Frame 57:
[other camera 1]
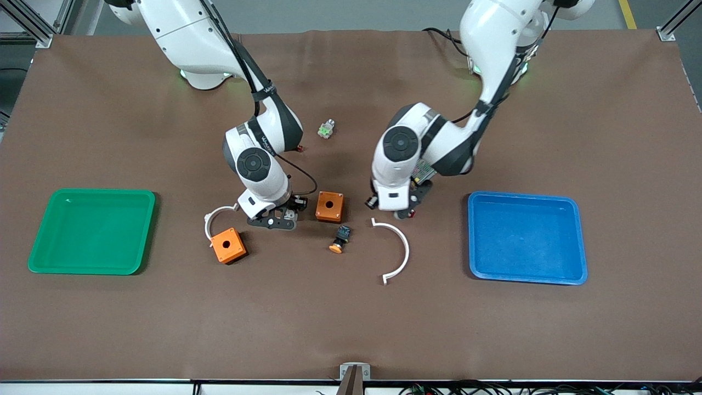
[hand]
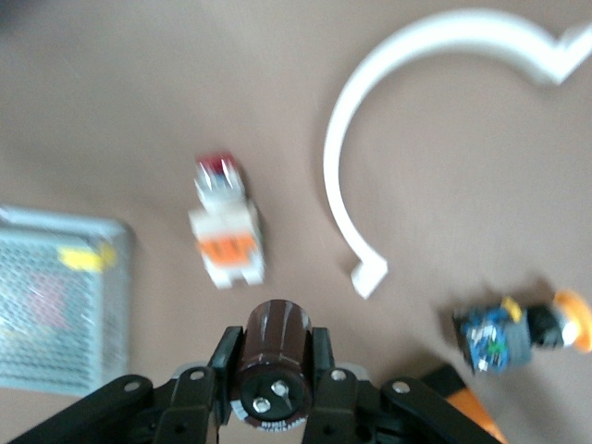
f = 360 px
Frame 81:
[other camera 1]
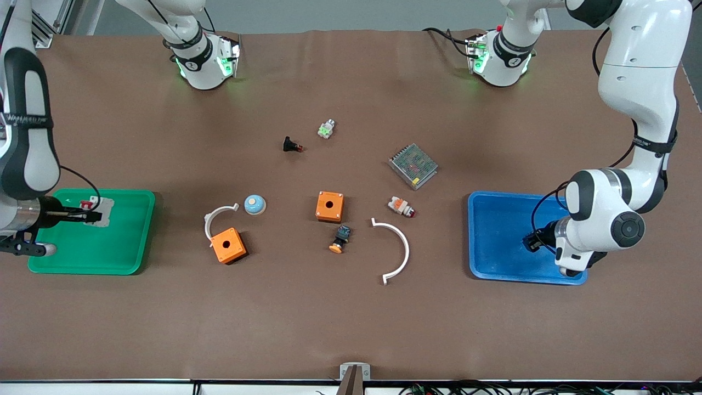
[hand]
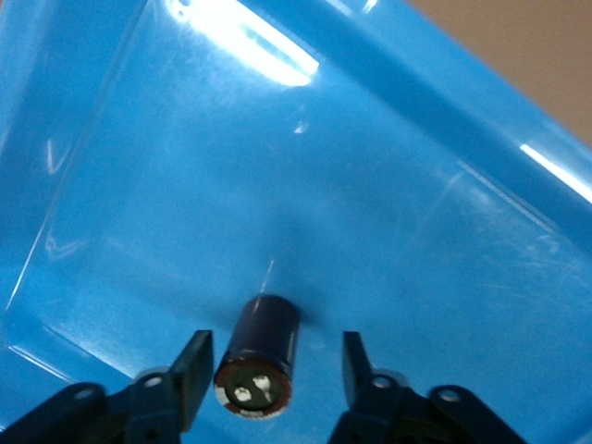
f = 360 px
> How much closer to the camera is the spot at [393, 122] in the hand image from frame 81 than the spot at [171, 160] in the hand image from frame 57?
97 mm
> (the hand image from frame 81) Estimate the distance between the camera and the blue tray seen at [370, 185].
151 mm
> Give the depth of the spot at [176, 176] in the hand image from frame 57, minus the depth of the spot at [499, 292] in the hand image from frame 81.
78 mm
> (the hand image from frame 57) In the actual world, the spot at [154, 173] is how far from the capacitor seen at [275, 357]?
170 mm
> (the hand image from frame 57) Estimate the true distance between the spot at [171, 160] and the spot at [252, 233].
79 mm
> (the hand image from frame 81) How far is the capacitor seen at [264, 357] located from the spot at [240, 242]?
53 mm
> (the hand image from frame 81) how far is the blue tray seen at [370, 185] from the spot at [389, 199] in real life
10 mm
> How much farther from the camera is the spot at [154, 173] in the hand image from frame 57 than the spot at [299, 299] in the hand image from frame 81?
69 mm
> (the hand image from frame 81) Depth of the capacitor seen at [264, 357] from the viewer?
134 mm
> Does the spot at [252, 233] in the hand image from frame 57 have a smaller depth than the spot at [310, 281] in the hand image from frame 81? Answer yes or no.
no
